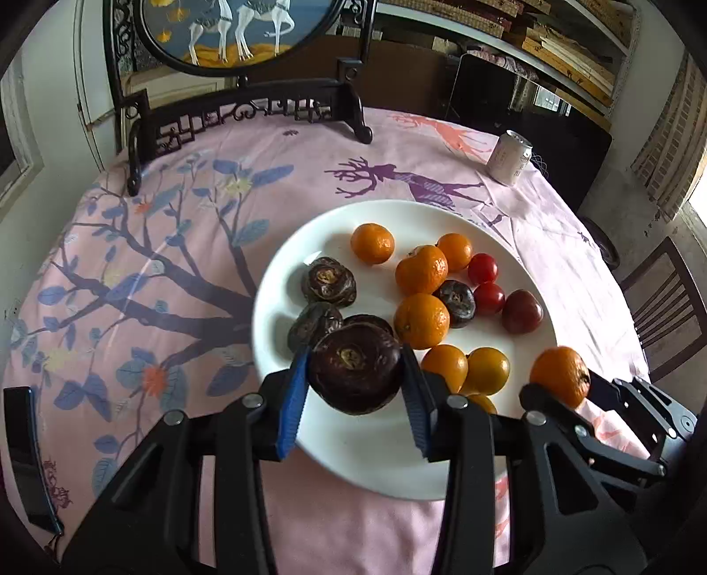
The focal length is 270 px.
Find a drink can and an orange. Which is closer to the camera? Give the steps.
Drink can: at (511, 154), depth ≈ 35.9 cm
Orange: at (420, 320), depth ≈ 17.7 cm
Comparison: 17.7 < 35.9
Answer: orange
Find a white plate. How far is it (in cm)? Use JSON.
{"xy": [371, 450], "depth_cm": 15.0}
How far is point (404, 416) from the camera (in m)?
0.170
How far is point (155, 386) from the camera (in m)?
0.154
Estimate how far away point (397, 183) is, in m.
0.334
